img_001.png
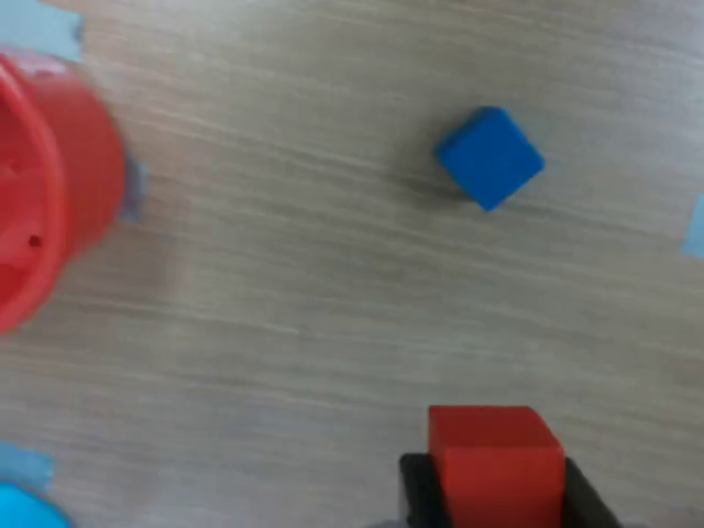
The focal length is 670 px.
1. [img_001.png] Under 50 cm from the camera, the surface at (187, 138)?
yes
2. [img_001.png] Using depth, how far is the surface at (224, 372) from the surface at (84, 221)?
9.6 cm
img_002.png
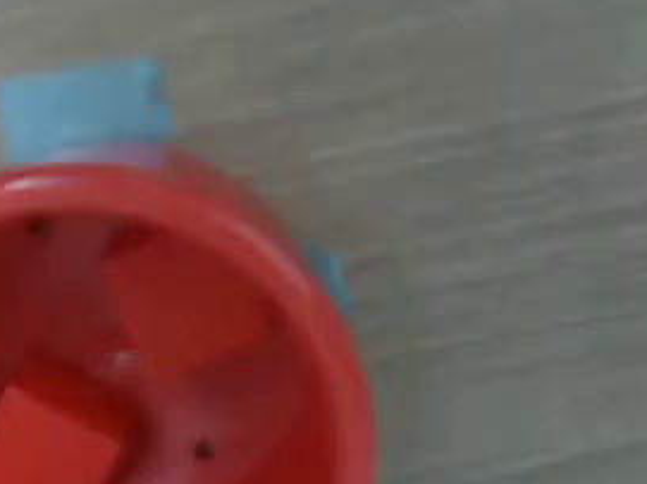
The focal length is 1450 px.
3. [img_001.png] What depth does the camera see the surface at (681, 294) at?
26.3 cm
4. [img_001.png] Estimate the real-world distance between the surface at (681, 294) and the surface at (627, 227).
3.6 cm
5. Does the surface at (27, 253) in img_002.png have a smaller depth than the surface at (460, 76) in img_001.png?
no
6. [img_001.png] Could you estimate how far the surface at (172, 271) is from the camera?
26.3 cm
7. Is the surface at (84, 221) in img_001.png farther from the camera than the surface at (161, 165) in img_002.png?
no
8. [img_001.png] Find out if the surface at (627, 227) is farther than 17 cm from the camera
yes
